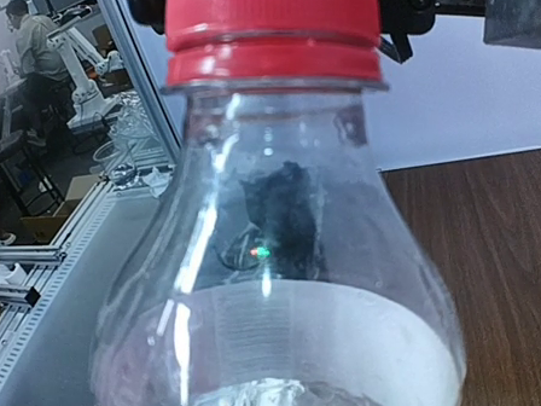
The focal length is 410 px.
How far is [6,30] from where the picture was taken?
9.452ft

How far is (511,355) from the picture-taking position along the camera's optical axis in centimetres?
36.1

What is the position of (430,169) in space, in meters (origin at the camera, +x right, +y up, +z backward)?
(0.264, 0.052, -0.641)

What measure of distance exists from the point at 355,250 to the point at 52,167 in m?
3.531

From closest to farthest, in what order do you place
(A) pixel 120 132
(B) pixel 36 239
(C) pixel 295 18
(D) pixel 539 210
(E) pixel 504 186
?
(C) pixel 295 18 → (D) pixel 539 210 → (E) pixel 504 186 → (A) pixel 120 132 → (B) pixel 36 239

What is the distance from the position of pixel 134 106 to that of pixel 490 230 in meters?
0.869

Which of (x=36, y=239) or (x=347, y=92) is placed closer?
(x=347, y=92)

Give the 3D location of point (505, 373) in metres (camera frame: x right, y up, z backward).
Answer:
(0.238, -0.179, -0.349)

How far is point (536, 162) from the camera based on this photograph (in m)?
0.564

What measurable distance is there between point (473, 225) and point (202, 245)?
0.541 meters

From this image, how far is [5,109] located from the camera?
277.3cm

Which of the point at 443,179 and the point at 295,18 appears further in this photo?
the point at 443,179

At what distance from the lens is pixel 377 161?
2.342 ft

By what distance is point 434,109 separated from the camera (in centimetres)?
63.0

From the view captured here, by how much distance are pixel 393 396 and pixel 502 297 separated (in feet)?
1.475

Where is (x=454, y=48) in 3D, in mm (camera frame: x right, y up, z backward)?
(287, 234, -560)

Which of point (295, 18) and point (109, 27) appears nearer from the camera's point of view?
point (295, 18)

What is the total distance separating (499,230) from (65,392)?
63.2 centimetres

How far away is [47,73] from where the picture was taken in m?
2.793

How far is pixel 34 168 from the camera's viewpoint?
2689 millimetres

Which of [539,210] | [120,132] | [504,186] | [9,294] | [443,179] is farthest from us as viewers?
[120,132]

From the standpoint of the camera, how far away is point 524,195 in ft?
1.717

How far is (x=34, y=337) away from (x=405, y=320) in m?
0.696
